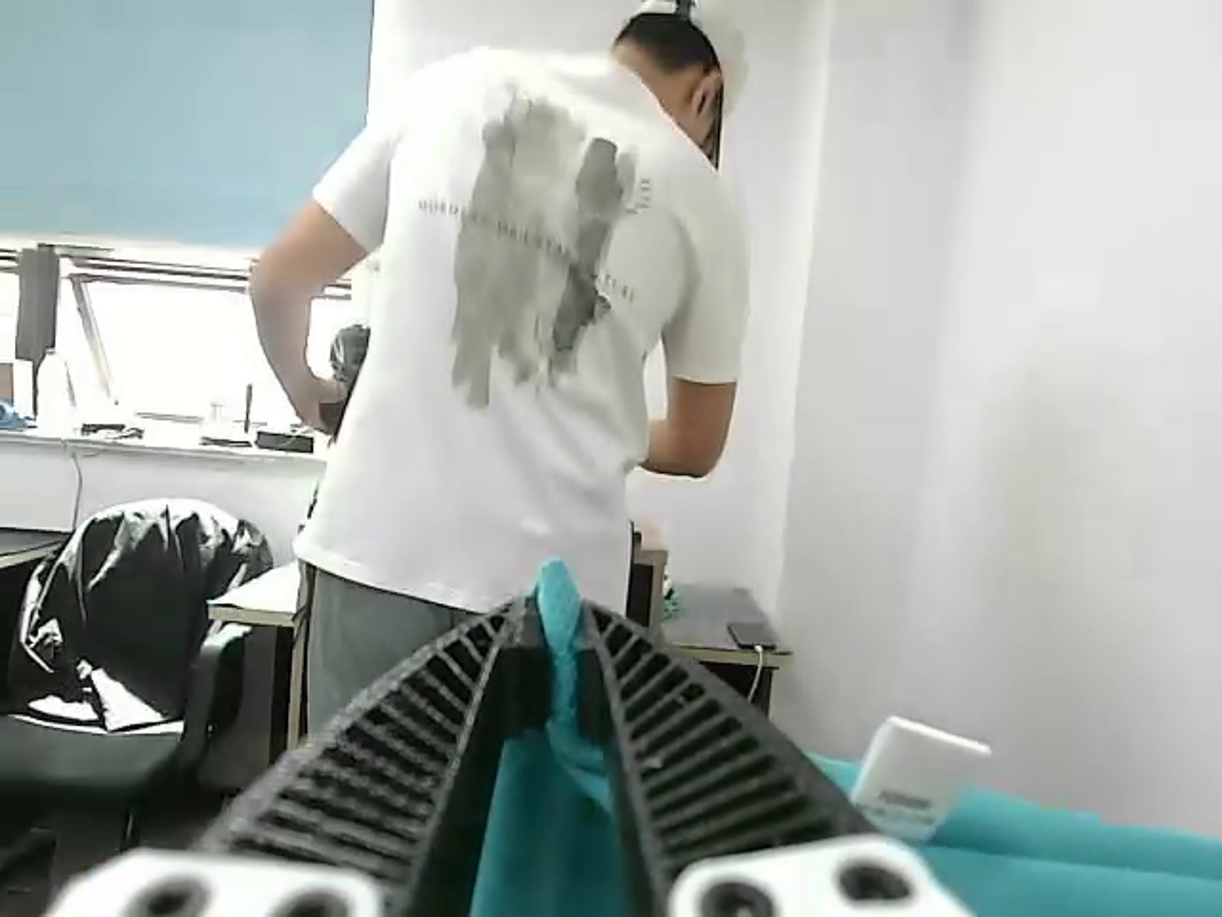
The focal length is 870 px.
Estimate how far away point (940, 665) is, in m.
1.44
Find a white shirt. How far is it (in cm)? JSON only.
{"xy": [554, 234], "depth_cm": 81.0}
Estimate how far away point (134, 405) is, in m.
2.01
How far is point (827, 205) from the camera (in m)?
1.73
